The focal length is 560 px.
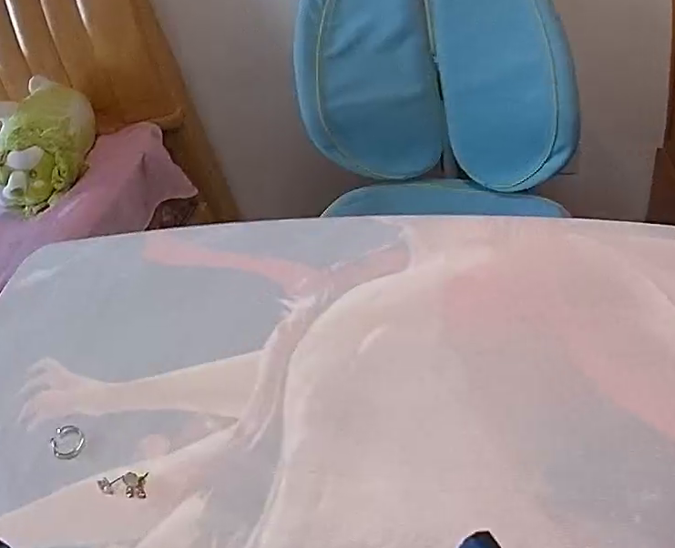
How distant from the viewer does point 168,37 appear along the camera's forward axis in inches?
45.34

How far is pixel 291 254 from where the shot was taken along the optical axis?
361mm

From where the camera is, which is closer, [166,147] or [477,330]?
[477,330]

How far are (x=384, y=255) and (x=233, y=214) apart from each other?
3.781 ft

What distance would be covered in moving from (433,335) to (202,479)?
13.8 centimetres

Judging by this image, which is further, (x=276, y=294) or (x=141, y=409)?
(x=276, y=294)

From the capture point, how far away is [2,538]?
0.763 ft

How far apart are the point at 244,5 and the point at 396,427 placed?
1.071 m

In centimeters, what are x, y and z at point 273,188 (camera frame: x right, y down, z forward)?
(-15.7, -21.9, 141.3)

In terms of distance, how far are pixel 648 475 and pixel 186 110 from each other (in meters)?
1.194

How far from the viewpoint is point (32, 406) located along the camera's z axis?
0.991 feet

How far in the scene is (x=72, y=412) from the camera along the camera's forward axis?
292 millimetres

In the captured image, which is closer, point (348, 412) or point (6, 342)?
point (348, 412)

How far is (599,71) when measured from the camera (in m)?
1.027

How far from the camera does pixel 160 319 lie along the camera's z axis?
13.29 inches

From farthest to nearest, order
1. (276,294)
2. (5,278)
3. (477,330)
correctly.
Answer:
(5,278) > (276,294) > (477,330)

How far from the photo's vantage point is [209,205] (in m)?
1.324

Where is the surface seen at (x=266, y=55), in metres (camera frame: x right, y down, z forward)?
(-0.137, -0.486, 1.158)

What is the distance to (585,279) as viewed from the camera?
0.988ft

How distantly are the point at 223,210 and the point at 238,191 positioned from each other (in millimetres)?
81

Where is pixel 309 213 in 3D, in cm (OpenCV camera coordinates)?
(-7.0, -15.7, 144.7)

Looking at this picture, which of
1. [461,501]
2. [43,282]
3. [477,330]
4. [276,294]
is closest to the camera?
[461,501]

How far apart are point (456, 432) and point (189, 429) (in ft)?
0.439
